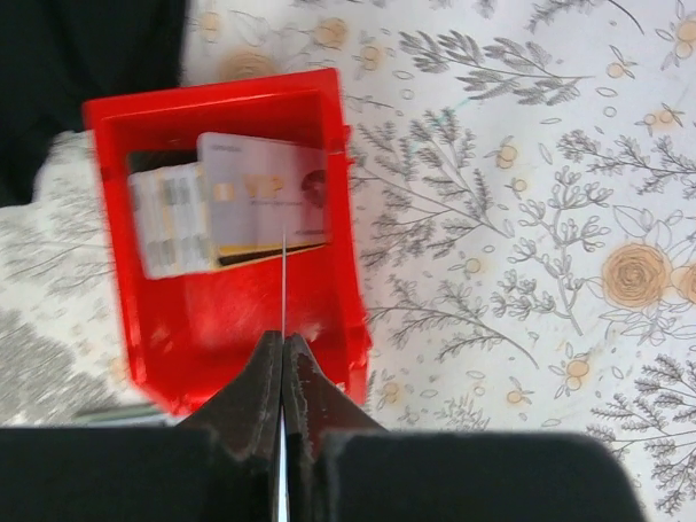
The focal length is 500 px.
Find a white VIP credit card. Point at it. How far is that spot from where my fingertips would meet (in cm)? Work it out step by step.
Where the fingertips would meet: pixel (284, 342), depth ≈ 14.9 cm
White VIP credit card: pixel (263, 172), depth ≈ 26.1 cm
Forward = object depth − fingertip depth = 26.1 − 14.9 = 11.2 cm
Right of the fingertips ≈ -1.2 cm
Down from the fingertips ≈ -7.5 cm
Straight-line distance = √(forward² + right² + down²) = √(11.2² + (-1.2)² + (-7.5)²) = 13.5 cm
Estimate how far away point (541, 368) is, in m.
0.31
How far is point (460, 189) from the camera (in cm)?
29.8
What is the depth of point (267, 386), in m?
0.10
